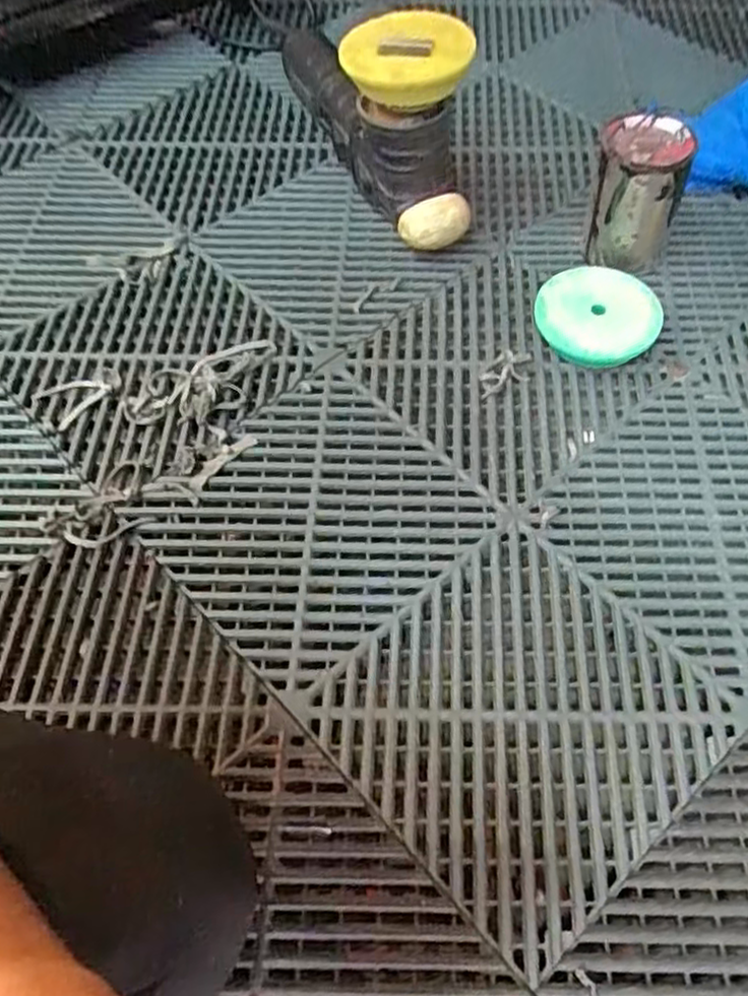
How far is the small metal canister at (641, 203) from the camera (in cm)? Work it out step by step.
Endpoints: (653, 112), (628, 273)
Real span: about 13.6 cm
Apparent span = sqrt((653 - 628)^2 + (273 - 112)^2) = 163 px
Focal length: about 740 px
Depth = focal length * real span / apparent span = 740 * 13.6 / 163 = 61.7 cm
